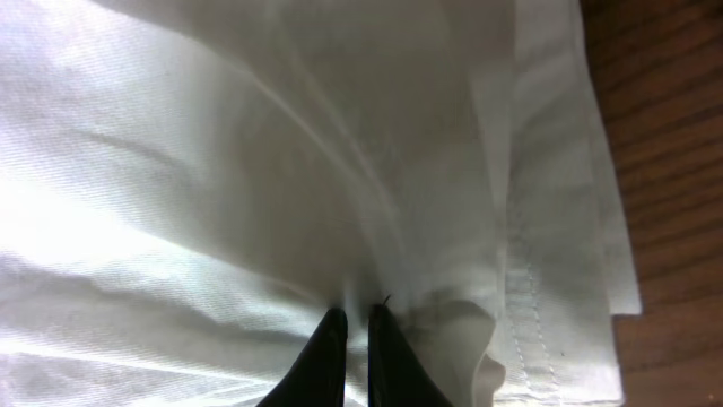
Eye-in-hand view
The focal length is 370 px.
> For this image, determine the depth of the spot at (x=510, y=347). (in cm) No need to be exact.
9cm
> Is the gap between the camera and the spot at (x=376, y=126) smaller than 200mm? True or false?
true
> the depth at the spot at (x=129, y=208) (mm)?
89mm
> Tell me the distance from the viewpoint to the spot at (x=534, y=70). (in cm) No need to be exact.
7cm
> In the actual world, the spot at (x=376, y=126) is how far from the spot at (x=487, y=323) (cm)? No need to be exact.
6cm
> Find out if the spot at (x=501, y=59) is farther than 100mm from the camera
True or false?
false
